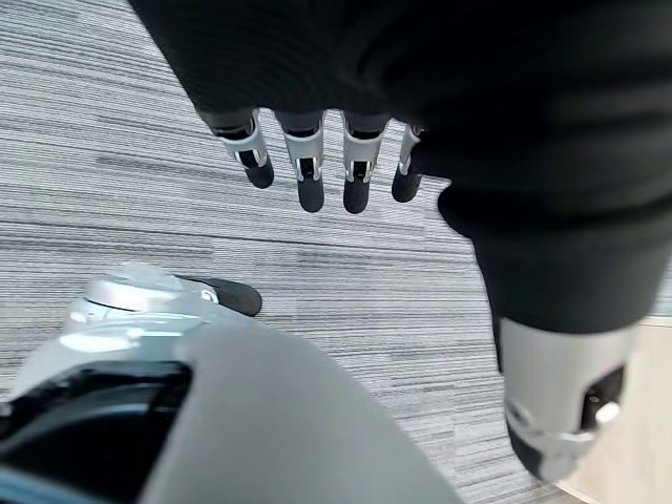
Is the point at (520, 375) nearer to the camera than the point at (380, 450), or the other way round? The point at (520, 375) is closest.
Give the depth of the point at (382, 250) relative to the camera. 59.9 cm from the camera.
What's the distance to the point at (20, 438) from the camera position? Estimated at 9.2 cm.
